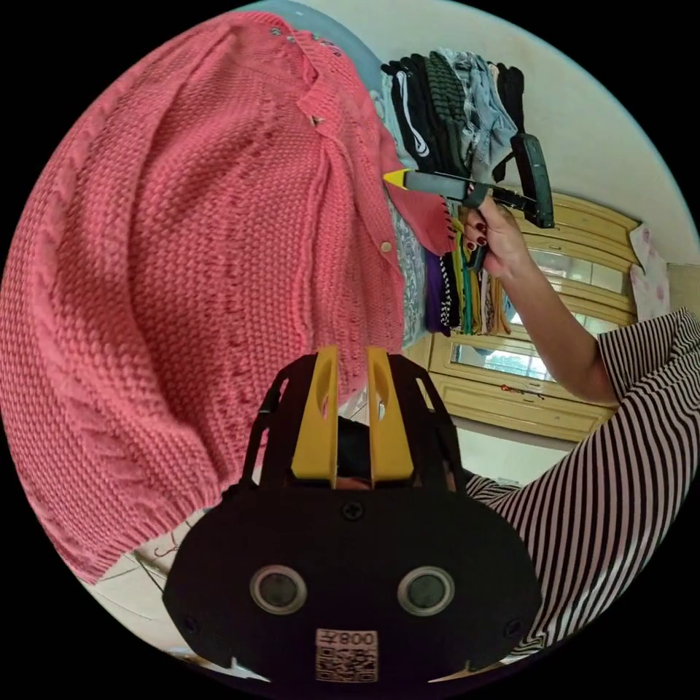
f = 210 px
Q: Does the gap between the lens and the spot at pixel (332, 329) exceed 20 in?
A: nope
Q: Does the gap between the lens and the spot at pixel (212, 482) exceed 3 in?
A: yep
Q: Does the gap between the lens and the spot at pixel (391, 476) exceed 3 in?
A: nope
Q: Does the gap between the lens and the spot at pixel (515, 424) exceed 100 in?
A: nope
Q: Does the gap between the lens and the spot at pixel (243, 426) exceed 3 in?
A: yep
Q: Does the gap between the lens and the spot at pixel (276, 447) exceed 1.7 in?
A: yep
